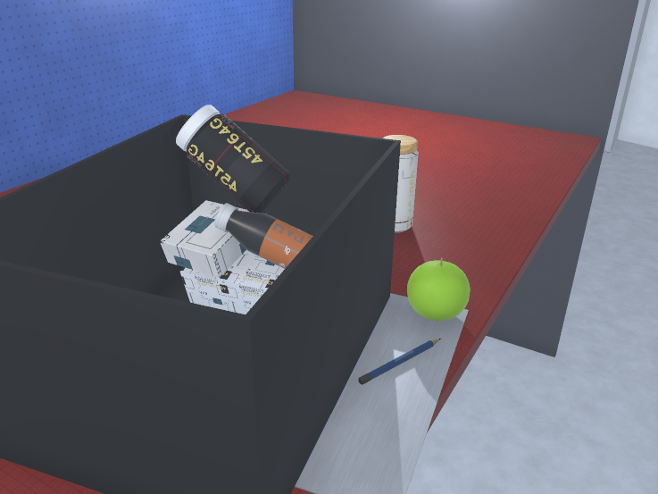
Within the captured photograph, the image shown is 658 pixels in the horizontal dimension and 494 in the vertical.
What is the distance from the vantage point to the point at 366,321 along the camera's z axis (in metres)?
0.700

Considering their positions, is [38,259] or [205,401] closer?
[205,401]

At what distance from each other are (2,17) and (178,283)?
2.014 feet

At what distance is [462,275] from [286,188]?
25.4 cm

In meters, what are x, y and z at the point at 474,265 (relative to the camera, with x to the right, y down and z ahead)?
(0.219, 0.028, 0.897)

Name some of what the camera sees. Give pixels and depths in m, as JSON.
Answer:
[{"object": "jar", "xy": [232, 159], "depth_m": 0.647}, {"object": "pencil", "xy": [396, 362], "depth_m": 0.680}, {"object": "box", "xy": [202, 242], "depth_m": 0.665}]

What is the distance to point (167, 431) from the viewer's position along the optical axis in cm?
45.7

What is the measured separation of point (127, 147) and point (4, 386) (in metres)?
0.303

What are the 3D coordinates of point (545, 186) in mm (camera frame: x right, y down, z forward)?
(429, -121, 1184)

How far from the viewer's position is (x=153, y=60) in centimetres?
136.2

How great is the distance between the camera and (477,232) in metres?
0.996

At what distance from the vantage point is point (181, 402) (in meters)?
0.437

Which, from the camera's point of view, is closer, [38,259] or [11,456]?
[11,456]

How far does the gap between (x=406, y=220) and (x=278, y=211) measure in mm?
261

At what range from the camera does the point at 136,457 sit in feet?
1.596

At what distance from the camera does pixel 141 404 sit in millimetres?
453

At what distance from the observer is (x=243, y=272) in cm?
67.8

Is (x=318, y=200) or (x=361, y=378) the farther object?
(x=318, y=200)
